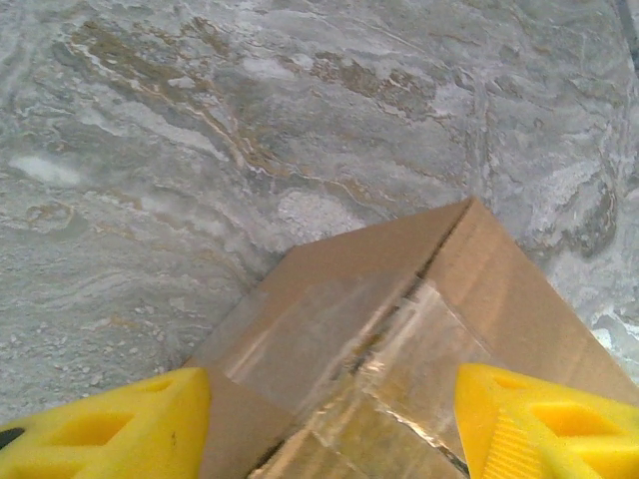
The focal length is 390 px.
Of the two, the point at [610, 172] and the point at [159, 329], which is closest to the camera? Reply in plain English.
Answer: The point at [159, 329], it seems.
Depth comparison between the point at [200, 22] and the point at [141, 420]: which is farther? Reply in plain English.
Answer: Farther: the point at [200, 22]
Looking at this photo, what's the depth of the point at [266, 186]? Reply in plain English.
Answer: I'd say 27.1 cm.
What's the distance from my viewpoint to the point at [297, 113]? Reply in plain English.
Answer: About 28.9 cm.
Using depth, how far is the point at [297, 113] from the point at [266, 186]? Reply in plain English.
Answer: ~6.3 cm
